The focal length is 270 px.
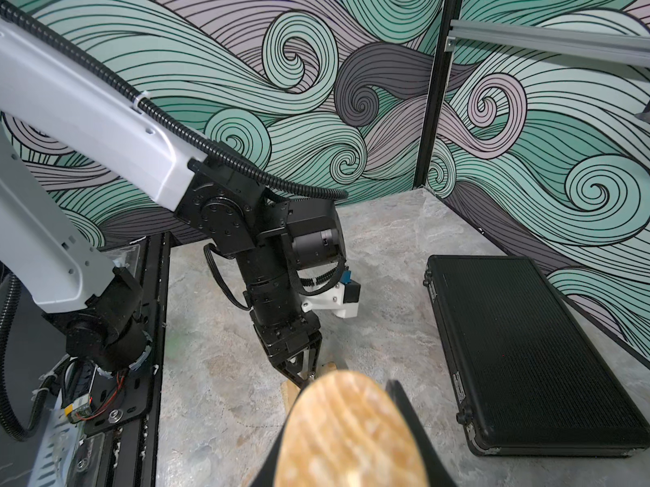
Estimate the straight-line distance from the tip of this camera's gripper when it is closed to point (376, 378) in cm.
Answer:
35.8

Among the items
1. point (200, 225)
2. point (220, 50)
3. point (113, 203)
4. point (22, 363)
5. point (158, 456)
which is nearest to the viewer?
point (200, 225)

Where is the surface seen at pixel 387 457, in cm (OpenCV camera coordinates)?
(1.5, 4.7, 6.4)

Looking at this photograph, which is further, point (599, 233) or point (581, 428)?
point (599, 233)

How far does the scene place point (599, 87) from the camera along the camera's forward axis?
434mm

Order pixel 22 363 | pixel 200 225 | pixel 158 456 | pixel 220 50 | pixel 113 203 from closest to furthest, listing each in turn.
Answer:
pixel 200 225, pixel 158 456, pixel 22 363, pixel 220 50, pixel 113 203

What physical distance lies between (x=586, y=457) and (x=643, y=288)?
0.30 metres

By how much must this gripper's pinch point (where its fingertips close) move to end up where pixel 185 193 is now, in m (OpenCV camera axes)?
(-0.130, -0.091, 0.155)

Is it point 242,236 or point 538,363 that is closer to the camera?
point 242,236

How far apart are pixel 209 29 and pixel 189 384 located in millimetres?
578

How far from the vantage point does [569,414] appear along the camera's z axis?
1.035 ft

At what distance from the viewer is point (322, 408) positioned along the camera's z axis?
0.245 feet

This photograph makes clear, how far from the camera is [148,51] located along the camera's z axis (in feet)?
1.70

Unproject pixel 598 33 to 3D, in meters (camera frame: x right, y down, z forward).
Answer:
(0.455, -0.327, 0.415)

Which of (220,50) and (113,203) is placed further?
(113,203)

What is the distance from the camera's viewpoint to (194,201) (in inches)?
9.98

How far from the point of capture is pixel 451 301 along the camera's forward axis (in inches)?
17.48

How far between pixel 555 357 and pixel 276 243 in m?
0.42

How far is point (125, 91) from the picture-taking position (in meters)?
0.23

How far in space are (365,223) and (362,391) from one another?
648 millimetres

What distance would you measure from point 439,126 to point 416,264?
462 millimetres

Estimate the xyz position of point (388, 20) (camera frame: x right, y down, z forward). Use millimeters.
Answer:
(149, -484, 622)

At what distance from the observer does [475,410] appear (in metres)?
0.32

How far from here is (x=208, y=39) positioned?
0.54m

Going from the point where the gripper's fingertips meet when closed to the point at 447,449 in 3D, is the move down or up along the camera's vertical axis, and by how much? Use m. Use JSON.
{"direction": "down", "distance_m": 0.200}

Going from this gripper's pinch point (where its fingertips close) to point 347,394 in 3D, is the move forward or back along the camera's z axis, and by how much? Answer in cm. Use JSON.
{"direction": "back", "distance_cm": 1.8}

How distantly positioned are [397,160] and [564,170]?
43.3 cm
